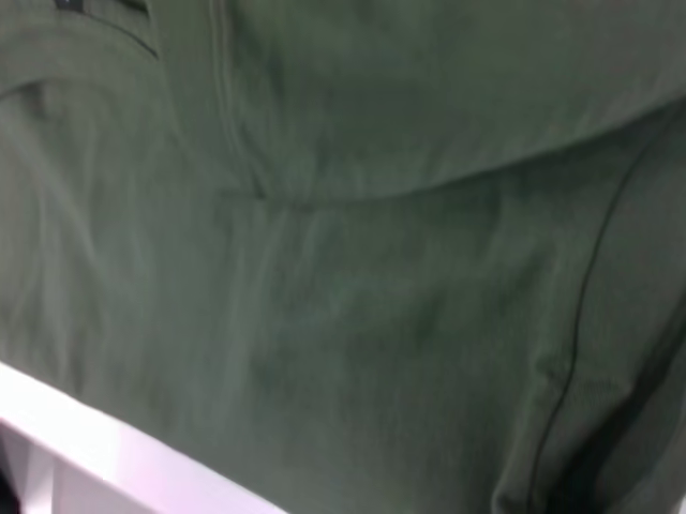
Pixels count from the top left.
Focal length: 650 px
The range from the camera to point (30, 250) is 311mm.
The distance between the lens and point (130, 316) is 282mm.
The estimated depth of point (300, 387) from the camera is 234mm.
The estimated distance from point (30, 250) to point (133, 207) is 73mm.
